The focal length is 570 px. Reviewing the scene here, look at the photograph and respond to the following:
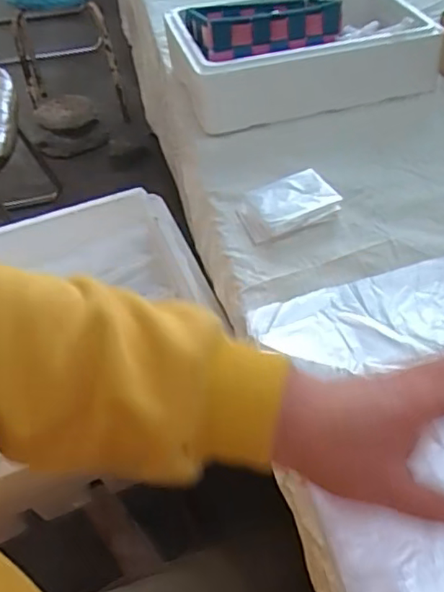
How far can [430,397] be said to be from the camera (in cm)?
31.5

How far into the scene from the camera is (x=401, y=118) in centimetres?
71.7

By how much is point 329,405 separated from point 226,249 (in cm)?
27.3

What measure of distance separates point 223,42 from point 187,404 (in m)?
0.536

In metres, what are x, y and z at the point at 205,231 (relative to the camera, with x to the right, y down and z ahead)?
(-0.017, -0.071, 0.624)

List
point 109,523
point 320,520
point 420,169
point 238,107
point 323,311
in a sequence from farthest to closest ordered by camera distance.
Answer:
point 109,523 → point 238,107 → point 420,169 → point 323,311 → point 320,520

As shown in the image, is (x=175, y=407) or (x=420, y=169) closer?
(x=175, y=407)

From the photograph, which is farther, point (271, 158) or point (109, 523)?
point (109, 523)

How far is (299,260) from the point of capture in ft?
1.777

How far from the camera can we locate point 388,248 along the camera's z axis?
0.536 m

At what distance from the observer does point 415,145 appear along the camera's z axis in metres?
0.639

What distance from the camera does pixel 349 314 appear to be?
0.489 meters

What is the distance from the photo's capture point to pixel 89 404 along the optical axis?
1.042 ft

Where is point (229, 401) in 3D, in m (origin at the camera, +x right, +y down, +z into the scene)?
(0.005, 0.057, 0.317)

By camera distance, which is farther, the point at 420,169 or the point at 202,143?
the point at 202,143

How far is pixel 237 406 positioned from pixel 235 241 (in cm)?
28.3

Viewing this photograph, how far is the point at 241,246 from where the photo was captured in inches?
22.42

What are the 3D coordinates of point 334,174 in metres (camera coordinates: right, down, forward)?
(0.124, -0.133, 0.617)

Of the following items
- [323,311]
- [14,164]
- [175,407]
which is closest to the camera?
[175,407]

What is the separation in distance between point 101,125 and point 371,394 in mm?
1486

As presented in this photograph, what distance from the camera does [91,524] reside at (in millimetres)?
838

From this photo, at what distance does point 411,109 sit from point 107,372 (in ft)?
1.875

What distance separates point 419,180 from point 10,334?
1.473 feet
